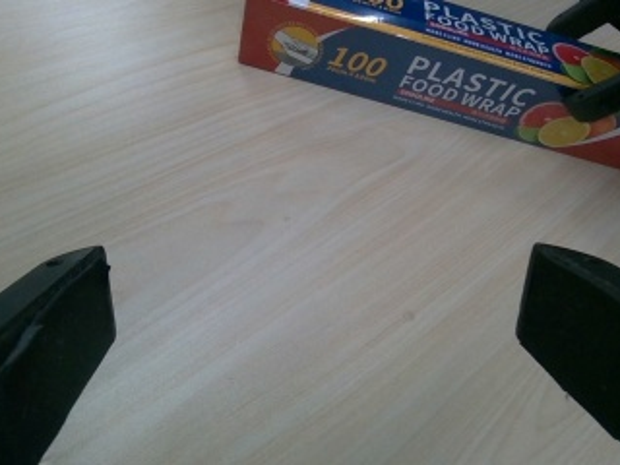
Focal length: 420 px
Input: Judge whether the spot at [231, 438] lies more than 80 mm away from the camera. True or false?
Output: true
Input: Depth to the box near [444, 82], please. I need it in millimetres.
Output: It's 286 mm away.
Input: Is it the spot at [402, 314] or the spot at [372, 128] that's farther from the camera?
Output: That would be the spot at [372, 128].
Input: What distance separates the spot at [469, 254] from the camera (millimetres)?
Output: It's roughly 261 mm from the lens.
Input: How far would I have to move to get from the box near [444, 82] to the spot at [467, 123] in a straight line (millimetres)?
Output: ~40 mm
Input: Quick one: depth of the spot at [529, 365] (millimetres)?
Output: Maybe 237 mm.
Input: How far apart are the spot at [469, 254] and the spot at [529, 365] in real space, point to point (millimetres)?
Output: Around 67 mm, point to point.
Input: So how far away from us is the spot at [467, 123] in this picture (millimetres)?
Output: 311 mm.
